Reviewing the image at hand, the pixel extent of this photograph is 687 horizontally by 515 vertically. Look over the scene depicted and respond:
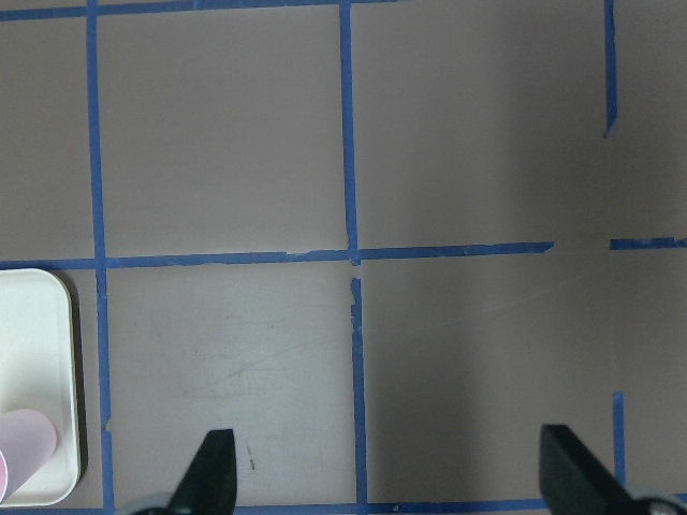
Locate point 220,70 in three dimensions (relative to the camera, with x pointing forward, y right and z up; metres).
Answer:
(0.470, -0.119, 0.179)

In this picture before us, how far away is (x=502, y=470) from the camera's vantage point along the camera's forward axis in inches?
18.44

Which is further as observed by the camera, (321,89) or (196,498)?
(321,89)

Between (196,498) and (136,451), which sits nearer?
(196,498)

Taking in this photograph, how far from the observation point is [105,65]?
0.472 m

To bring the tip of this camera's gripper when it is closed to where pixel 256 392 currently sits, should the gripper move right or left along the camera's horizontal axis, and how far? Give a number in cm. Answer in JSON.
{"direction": "left", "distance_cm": 9.8}

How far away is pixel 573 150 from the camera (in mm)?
464

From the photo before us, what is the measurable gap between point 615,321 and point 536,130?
0.193 meters

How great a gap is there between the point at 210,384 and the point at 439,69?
0.368 metres

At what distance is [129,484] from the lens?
476mm

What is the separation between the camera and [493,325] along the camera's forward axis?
46.7 centimetres

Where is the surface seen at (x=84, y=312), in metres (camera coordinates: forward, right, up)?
(0.475, -0.250, -0.051)

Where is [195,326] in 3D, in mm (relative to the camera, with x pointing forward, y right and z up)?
(473, -143, -64)

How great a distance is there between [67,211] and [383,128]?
312 mm

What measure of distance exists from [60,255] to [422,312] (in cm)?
34.9

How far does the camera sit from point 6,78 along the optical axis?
474 millimetres

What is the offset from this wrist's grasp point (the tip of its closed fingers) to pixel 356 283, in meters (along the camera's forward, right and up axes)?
(0.309, -0.003, 0.035)

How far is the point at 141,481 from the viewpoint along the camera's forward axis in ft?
1.561

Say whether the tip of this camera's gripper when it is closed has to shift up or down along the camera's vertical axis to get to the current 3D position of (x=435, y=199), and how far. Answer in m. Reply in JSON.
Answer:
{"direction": "up", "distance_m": 0.114}

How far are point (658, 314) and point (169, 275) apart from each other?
46.2 centimetres

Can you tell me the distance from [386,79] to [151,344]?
33.5cm

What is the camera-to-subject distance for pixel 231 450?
0.468ft

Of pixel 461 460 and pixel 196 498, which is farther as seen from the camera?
pixel 461 460

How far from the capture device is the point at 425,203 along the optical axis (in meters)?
0.467

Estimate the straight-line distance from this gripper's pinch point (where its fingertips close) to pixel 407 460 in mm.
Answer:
340
